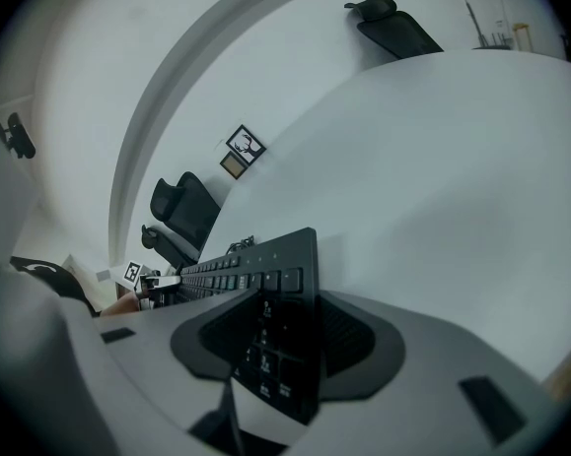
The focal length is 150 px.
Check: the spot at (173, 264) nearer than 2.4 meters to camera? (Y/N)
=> Y
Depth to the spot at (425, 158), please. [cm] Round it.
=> 9 centimeters
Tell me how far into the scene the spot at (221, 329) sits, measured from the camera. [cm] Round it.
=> 7 centimeters
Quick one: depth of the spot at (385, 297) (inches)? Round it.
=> 3 inches
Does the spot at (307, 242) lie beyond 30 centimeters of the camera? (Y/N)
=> N
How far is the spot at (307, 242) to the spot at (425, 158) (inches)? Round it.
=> 5 inches
